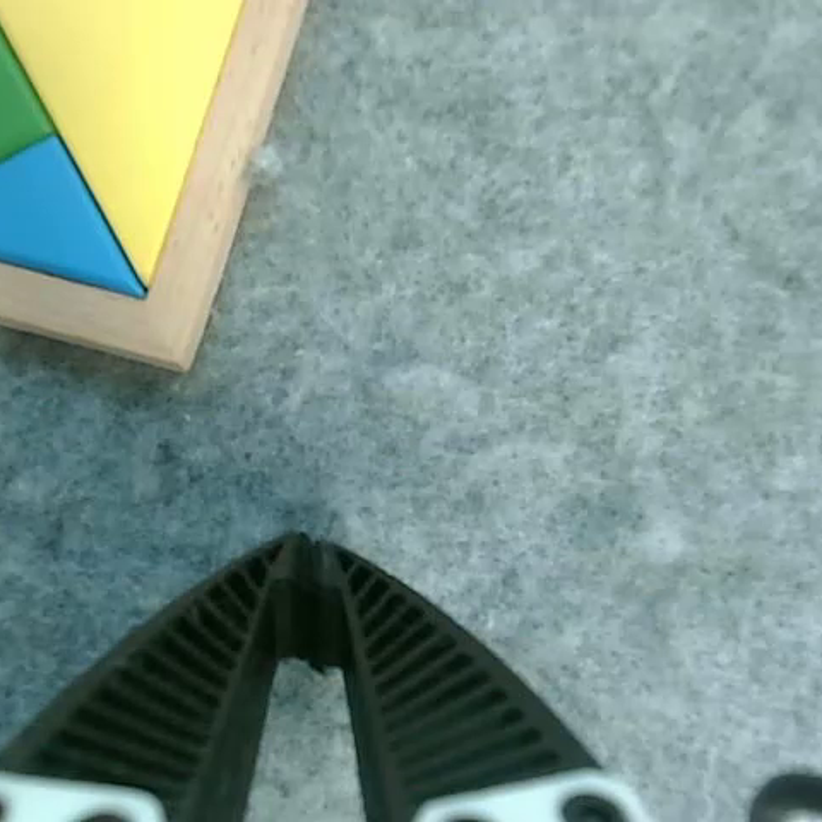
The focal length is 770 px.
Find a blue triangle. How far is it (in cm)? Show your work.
Pixel: (26, 213)
Edges: (15, 263), (48, 137)
Span in pixels = √((48 - 15)² + (263 - 137)²) = 130 px
Physical span ≈ 2.3 cm
Depth = focal length × physical span / span in pixels = 770 × 2.3 / 130 = 13.6 cm
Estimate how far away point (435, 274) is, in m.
0.141
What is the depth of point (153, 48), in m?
0.137
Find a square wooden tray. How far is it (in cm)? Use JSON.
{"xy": [156, 329], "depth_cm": 13.0}
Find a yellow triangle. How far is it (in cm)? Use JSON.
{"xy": [122, 69], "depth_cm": 13.6}
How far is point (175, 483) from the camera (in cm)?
13.3
